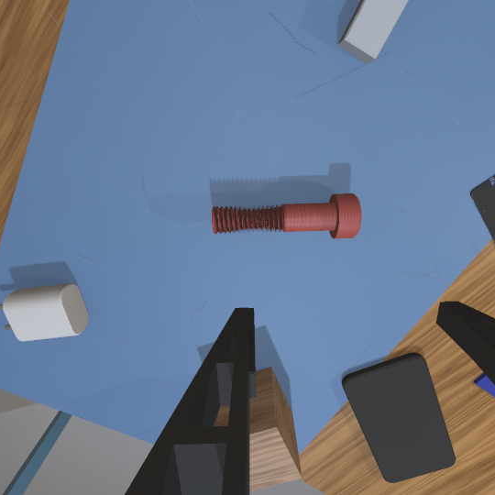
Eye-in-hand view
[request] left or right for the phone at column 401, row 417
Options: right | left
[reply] right
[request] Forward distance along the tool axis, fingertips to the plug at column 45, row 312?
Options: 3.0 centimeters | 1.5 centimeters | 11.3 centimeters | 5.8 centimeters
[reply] 11.3 centimeters
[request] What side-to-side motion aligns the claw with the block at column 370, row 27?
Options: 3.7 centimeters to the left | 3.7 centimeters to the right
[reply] 3.7 centimeters to the right
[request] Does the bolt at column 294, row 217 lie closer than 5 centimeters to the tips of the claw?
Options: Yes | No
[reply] No
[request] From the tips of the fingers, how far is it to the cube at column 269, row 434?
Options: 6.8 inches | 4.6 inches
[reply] 6.8 inches
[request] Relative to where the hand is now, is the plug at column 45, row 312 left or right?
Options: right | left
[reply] left
